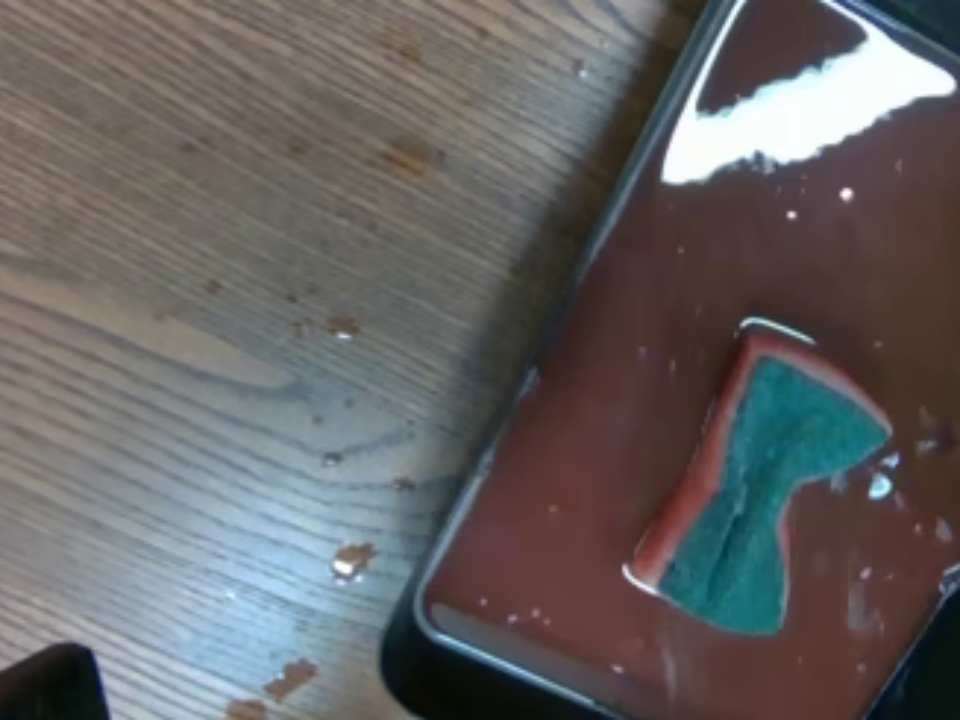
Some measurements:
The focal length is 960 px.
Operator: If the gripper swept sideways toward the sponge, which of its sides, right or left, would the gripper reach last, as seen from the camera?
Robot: Right
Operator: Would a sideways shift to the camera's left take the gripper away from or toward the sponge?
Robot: Away from
